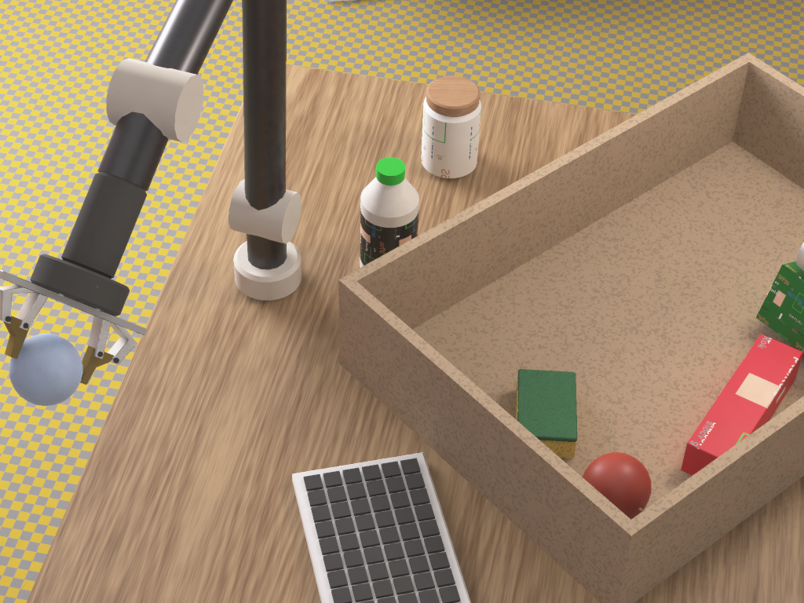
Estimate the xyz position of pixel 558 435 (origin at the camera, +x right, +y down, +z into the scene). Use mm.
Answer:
(151, 129, 1606)

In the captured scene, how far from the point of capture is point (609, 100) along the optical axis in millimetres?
3092

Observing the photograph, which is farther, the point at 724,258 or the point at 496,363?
the point at 724,258

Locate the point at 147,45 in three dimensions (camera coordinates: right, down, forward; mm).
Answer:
(-487, -488, 3177)

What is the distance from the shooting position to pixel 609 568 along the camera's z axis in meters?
1.468

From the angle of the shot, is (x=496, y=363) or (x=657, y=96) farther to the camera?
(x=657, y=96)

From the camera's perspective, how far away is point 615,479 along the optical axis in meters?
1.527

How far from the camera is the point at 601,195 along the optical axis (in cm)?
184.8

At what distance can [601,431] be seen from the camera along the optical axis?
1652 mm

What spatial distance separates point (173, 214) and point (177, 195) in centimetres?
5.1

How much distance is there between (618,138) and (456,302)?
0.252 metres

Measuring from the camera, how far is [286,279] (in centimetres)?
175.8

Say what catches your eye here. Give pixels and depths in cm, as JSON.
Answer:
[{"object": "sponge", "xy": [549, 408], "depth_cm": 163.0}, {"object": "jar", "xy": [451, 127], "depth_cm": 186.2}]

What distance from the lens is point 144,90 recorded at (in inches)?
51.16

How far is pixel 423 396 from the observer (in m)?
1.598

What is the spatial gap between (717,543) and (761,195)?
509mm

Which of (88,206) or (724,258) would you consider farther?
(724,258)

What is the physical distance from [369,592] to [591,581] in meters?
0.201
